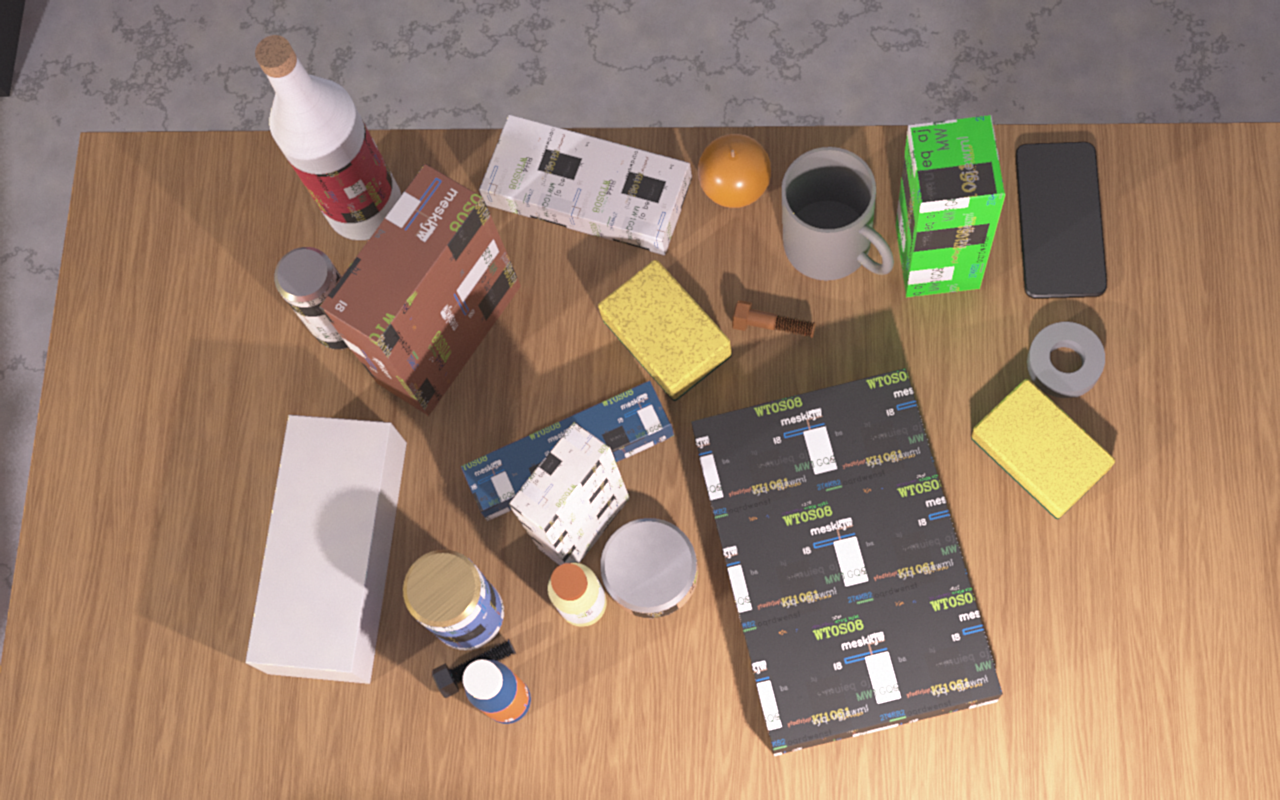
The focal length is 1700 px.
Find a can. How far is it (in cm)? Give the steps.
Pixel: (649, 568)
Opposite edges: (649, 518), (649, 617)
Apparent size = 617 - 518 = 99 px
Actual size ~ 8.8 cm
Distance = focal length * actual size / apparent size = 1700 * 8.8 / 99 = 151.1 cm
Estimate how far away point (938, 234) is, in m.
1.45
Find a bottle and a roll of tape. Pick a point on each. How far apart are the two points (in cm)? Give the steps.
Bottle: pixel (496, 691), depth ~ 138.6 cm
Roll of tape: pixel (1071, 340), depth ~ 153.8 cm
Gap in the image plane ~ 58.6 cm
Depth gap = 153.8 - 138.6 = 15.2 cm
Total distance = sqrt(gap in the image plane**2 + depth gap**2) = sqrt(58.6**2 + 15.2**2) = 60.5 cm
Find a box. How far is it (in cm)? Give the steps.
Pixel: (844, 563)
Opposite edges: (805, 393), (889, 727)
Apparent size = sqrt((889 - 805)**2 + (727 - 393)**2) = 344 px
Actual size ~ 30.0 cm
Distance = focal length * actual size / apparent size = 1700 * 30.0 / 344 = 148.3 cm
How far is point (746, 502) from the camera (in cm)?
148.8
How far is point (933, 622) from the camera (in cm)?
144.1
